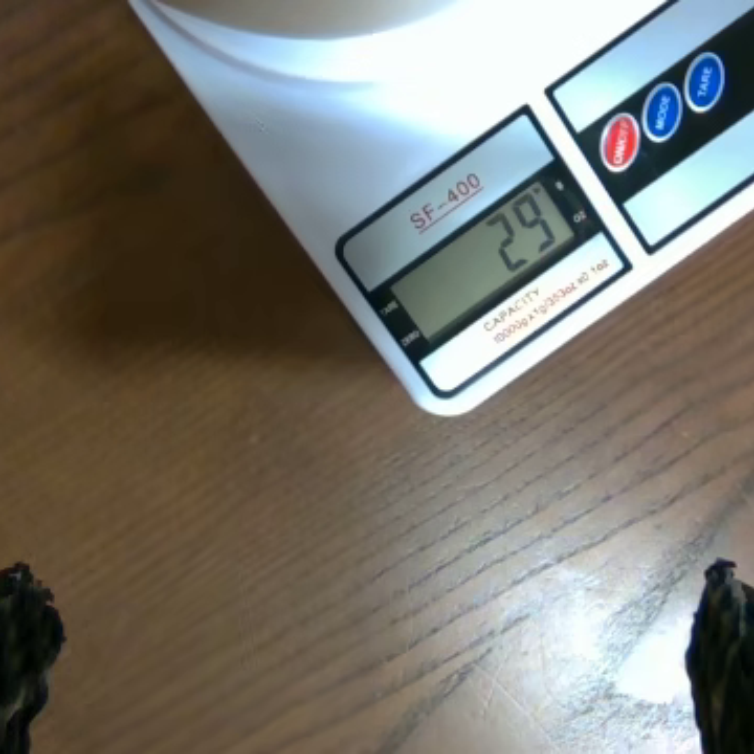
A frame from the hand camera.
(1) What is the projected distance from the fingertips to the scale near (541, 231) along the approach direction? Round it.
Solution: 12 centimetres.
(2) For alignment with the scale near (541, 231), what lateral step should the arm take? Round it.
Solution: 5 centimetres right.
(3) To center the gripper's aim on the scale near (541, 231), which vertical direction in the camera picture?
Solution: Up.
